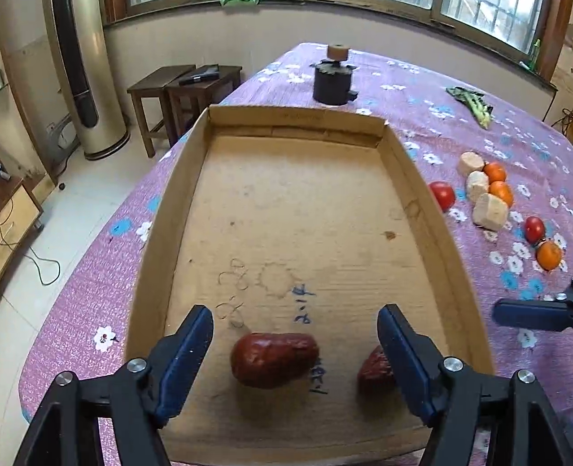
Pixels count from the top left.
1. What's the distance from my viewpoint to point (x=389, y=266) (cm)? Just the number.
20.1
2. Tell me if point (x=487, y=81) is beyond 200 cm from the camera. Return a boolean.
False
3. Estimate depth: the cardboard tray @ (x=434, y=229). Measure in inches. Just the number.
7.9
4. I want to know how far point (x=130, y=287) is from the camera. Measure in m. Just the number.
0.177
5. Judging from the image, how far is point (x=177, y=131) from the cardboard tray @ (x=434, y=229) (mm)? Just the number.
1467
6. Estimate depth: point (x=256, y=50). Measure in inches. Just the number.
48.4
